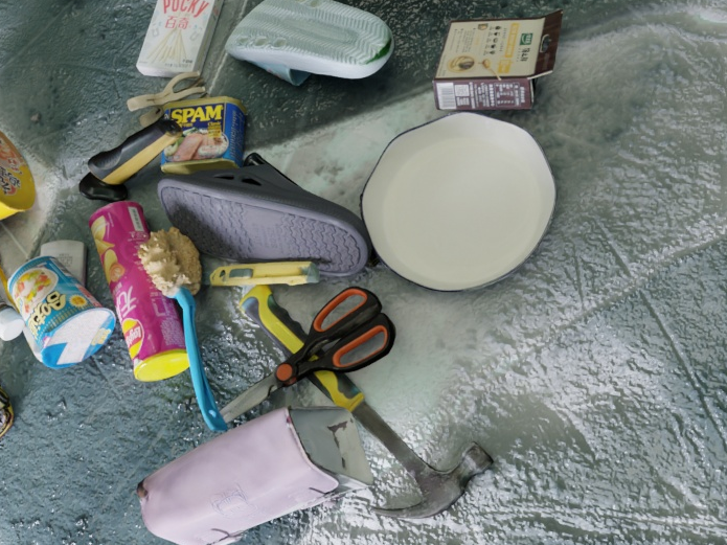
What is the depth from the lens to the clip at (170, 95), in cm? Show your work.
Edges: (129, 110), (200, 75)
Actual span across the line of sight ≈ 10.1 cm
Span in the image = √((200 - 129)² + (110 - 75)²) = 79 px
Focal length ≈ 960 px
Distance = focal length × actual span / span in the image = 960 × 10.1 / 79 = 122.7 cm
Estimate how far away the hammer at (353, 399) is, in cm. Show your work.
Edges: (239, 300), (473, 478)
Actual span across the line of sight ≈ 31.4 cm
Span in the image = √((473 - 239)² + (478 - 300)²) = 294 px
Distance = focal length × actual span / span in the image = 960 × 31.4 / 294 = 102.5 cm
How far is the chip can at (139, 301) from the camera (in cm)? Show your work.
Edges: (115, 201), (168, 378)
Actual span across the line of sight ≈ 21.8 cm
Span in the image = √((168 - 115)² + (378 - 201)²) = 185 px
Distance = focal length × actual span / span in the image = 960 × 21.8 / 185 = 113.1 cm
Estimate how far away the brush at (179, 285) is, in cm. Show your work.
Edges: (150, 234), (227, 429)
Actual span across the line of sight ≈ 23.4 cm
Span in the image = √((227 - 150)² + (429 - 234)²) = 210 px
Distance = focal length × actual span / span in the image = 960 × 23.4 / 210 = 107.0 cm
